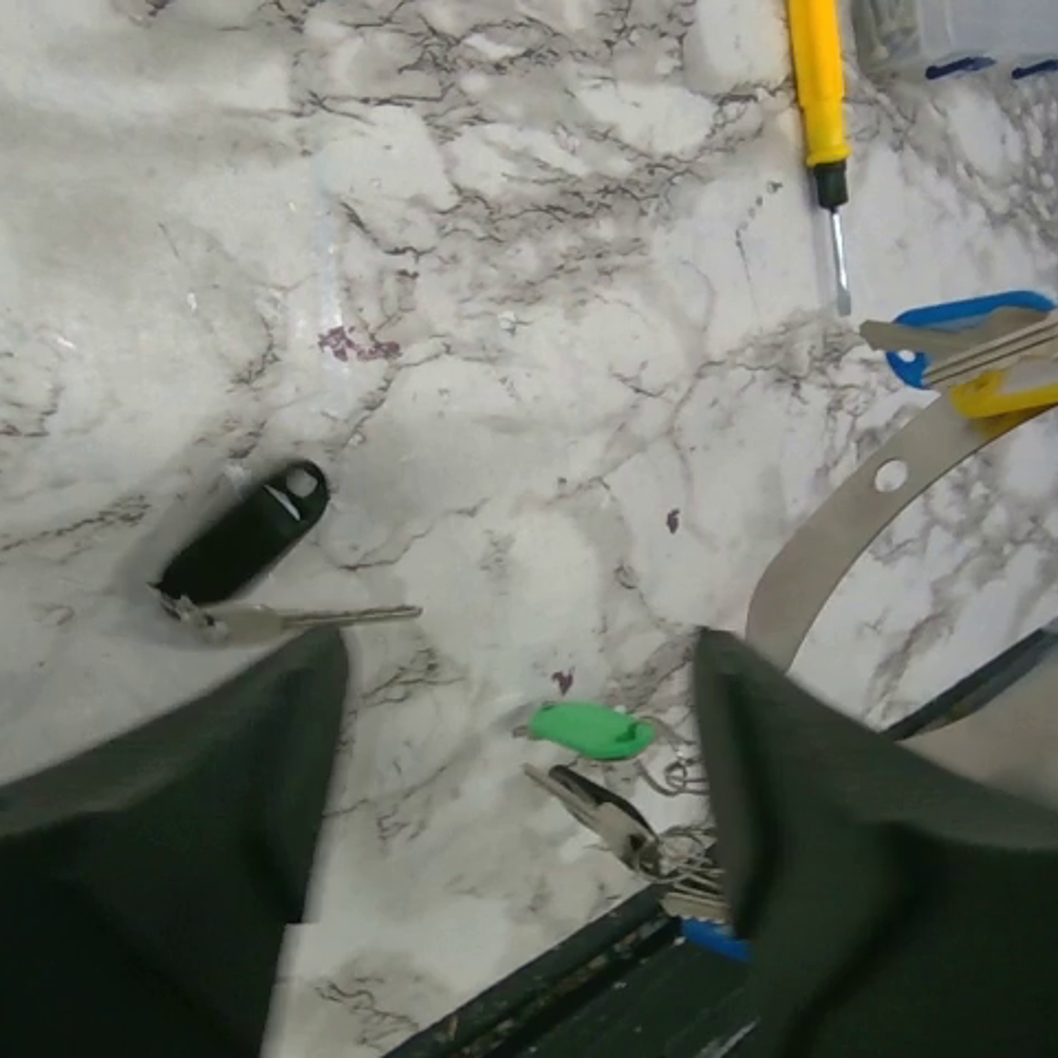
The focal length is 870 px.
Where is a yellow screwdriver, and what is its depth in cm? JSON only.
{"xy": [827, 67], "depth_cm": 36.7}
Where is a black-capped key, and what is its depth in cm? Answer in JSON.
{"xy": [245, 541], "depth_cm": 20.9}
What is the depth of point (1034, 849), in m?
0.054
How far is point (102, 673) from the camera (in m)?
0.198
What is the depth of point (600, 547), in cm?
30.9
